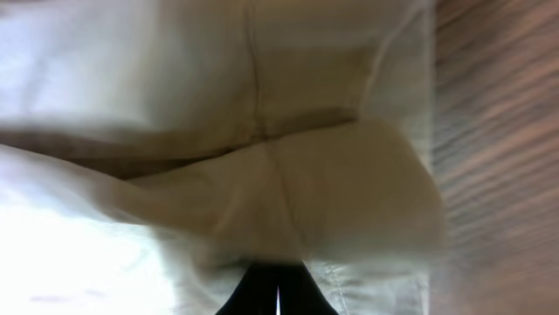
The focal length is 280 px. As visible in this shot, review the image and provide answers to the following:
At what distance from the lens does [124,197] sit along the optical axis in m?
0.09

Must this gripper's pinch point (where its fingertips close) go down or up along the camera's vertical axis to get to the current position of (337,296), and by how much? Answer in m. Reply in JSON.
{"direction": "down", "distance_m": 0.021}

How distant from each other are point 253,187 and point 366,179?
0.109 feet

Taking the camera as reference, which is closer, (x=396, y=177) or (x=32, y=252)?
(x=396, y=177)

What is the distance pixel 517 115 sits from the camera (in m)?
0.07

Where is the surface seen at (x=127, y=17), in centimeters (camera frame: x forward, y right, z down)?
(7.0, -3.7, -3.4)

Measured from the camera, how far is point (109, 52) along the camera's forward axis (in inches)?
2.94

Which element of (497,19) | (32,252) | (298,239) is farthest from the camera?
(32,252)

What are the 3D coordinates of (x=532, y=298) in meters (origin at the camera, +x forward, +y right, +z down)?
(0.109, 0.099, 0.055)

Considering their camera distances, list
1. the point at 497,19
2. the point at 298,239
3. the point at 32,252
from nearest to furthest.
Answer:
1. the point at 497,19
2. the point at 298,239
3. the point at 32,252

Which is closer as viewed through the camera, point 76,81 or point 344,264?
point 76,81

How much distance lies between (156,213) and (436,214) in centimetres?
8.9

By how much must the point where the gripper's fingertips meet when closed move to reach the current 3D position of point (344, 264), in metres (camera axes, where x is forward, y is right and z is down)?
(0.005, 0.024, 0.003)

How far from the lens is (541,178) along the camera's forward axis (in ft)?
0.27

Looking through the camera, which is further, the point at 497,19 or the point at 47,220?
the point at 47,220

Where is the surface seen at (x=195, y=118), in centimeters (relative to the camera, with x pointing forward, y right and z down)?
(8.3, -2.4, -1.1)

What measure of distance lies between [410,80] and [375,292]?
8.5cm

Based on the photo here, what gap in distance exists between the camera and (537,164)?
0.08 metres

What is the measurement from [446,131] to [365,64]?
31 mm

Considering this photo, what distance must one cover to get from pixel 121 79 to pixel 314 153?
5.8 centimetres

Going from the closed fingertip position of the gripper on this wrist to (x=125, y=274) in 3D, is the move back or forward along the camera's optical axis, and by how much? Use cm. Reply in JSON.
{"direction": "forward", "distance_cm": 2.2}

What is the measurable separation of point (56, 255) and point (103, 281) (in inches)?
0.82

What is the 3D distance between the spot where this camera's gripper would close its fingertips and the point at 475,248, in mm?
71

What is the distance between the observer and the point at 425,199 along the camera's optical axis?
0.285ft

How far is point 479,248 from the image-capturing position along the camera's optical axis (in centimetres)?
9.9

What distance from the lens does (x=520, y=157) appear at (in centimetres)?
8.1

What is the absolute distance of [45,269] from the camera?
11.6 cm
